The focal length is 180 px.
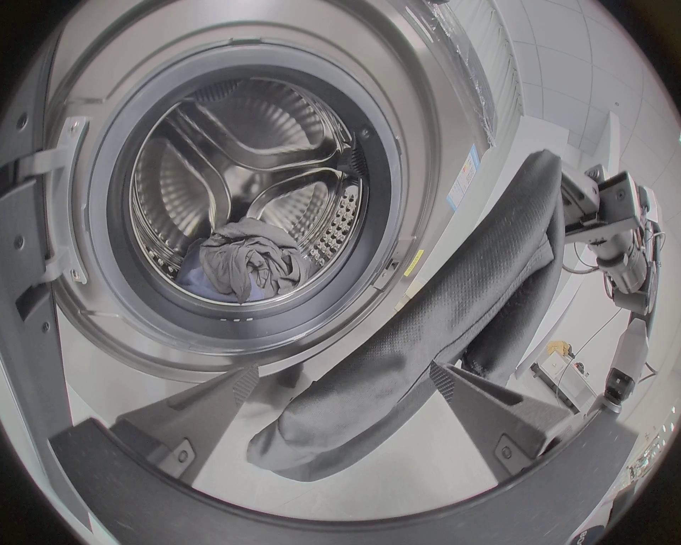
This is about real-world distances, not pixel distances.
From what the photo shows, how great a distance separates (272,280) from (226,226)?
0.415ft

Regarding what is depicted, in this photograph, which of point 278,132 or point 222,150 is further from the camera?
point 278,132

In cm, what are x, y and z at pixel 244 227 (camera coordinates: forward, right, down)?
(29.3, -16.5, -7.7)

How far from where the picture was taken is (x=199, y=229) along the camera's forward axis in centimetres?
34.4

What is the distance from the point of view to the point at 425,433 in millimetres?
492

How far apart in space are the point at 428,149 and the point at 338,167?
27.6 centimetres

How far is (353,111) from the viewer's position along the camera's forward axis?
0.442 ft

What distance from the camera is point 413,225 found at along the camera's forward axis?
268 mm

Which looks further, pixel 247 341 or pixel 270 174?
pixel 270 174

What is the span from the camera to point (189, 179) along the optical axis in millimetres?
284

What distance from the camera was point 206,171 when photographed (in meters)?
0.292

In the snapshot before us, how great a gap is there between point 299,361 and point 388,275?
0.216 meters

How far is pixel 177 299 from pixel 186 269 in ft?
0.403

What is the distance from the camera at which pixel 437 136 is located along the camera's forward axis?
18.3 cm

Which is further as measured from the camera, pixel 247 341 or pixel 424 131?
pixel 247 341

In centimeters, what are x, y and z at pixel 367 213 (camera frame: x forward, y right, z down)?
(26.1, 4.1, -8.6)

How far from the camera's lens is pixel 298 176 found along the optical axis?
1.361 feet
